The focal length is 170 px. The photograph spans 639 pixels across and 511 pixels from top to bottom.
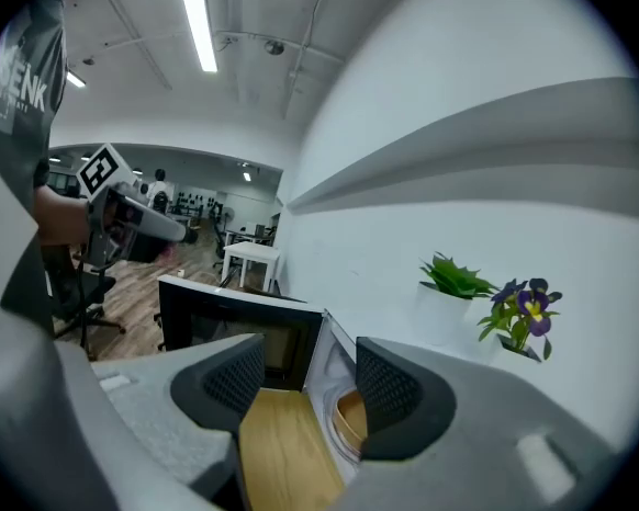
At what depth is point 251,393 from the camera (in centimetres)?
7.2

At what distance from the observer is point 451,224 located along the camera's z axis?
40.3 cm

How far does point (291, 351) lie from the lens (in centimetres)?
34.3

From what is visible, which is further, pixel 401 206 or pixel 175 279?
pixel 401 206

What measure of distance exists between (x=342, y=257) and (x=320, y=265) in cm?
32.2

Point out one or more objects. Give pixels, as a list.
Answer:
- container (348, 411)

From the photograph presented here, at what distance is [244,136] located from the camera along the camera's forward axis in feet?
7.74

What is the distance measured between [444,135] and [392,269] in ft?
1.53

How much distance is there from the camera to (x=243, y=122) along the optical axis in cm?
229.1

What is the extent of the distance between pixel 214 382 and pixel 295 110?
3294 millimetres

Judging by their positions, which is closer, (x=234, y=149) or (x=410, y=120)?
(x=410, y=120)

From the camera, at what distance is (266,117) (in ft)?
7.86

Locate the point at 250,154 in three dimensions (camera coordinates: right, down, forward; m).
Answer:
(-1.156, -1.746, 2.463)

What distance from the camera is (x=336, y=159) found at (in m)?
0.90

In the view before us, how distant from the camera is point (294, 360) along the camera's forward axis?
0.35m

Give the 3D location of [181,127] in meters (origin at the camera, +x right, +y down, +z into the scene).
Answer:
(-2.381, -2.271, 1.951)

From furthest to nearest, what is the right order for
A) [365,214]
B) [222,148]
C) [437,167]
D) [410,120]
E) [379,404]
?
[222,148] > [365,214] > [437,167] > [410,120] > [379,404]

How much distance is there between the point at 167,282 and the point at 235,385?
0.34 metres
